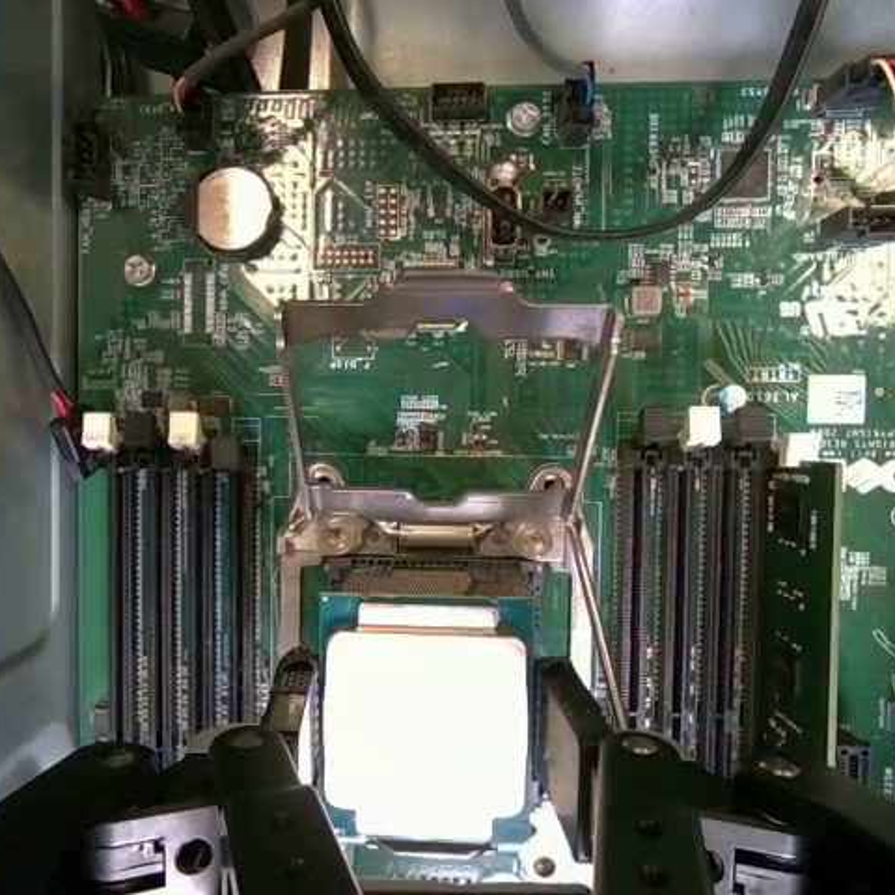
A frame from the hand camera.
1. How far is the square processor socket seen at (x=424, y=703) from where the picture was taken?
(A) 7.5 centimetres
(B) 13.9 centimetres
(B)
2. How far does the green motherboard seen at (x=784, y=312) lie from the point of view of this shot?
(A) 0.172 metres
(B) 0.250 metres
(A)
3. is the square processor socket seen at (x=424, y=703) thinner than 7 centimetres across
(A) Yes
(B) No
(A)
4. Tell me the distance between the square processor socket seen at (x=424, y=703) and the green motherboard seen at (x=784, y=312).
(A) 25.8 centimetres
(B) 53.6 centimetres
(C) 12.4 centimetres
(C)
